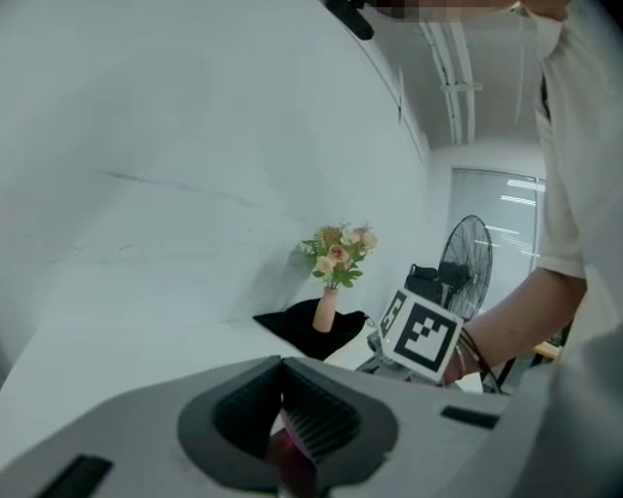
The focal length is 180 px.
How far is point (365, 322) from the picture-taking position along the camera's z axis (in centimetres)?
64.3

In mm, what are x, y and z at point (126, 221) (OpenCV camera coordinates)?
(-330, -60, 231)

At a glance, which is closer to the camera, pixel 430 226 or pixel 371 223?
pixel 371 223

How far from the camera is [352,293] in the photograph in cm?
93.3

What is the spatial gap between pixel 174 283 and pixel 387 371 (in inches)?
15.99

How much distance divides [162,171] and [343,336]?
0.604 metres

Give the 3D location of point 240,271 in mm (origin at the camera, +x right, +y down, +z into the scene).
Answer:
(-179, 57, 432)

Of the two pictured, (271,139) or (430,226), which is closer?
(271,139)

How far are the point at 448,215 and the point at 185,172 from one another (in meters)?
2.621

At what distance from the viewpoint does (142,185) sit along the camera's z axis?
0.244 m

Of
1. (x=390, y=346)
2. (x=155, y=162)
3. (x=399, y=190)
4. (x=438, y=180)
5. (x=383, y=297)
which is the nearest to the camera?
(x=390, y=346)

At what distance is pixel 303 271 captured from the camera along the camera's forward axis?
24.06 inches

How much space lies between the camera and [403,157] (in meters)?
1.277

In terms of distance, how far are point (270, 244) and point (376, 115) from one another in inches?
37.14

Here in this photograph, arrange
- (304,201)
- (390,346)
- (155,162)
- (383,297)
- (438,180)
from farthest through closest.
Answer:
(438,180) > (383,297) > (304,201) > (155,162) > (390,346)

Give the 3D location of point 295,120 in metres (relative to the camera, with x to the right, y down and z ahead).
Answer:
(-0.037, -0.388, 0.491)

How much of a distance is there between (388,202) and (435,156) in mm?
1812

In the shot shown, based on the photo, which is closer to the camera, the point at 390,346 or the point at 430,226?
the point at 390,346

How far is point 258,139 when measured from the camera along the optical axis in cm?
41.3

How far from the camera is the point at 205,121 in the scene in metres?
0.310

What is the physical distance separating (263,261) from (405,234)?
1414 millimetres

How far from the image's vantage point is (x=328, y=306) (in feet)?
1.676

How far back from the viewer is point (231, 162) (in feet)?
1.218
